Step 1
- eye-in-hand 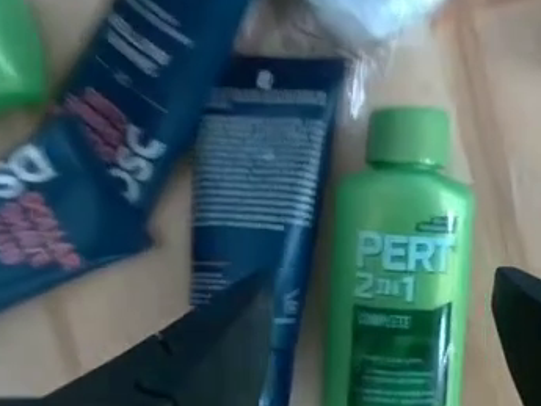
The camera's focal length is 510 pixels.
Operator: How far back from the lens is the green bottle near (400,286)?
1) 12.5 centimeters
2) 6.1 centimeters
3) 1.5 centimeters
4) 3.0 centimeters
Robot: 1
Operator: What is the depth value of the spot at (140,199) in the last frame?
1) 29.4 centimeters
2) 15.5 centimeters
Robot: 2
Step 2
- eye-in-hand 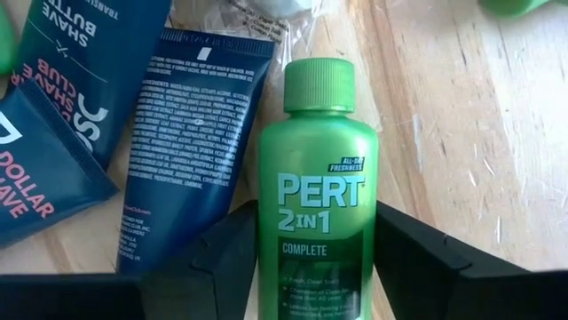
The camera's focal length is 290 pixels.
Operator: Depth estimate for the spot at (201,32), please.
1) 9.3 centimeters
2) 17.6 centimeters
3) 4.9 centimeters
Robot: 1
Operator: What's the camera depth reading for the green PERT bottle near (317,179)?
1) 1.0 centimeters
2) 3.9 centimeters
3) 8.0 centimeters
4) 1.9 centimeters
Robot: 3
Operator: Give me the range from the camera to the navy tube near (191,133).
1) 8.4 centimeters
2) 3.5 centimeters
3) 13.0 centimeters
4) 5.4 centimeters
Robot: 1
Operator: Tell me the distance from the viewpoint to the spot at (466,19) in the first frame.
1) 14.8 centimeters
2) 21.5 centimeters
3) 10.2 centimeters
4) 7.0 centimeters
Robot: 1
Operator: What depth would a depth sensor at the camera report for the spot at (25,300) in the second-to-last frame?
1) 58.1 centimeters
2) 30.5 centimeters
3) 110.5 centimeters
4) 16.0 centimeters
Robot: 4
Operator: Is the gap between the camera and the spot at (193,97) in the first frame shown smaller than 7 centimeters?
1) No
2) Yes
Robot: 1
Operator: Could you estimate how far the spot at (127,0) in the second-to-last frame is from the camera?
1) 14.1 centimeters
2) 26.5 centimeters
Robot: 1
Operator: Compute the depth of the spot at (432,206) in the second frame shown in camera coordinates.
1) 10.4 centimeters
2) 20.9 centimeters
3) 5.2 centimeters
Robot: 1
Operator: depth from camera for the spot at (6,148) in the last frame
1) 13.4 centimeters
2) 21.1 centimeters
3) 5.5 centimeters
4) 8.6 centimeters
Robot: 4
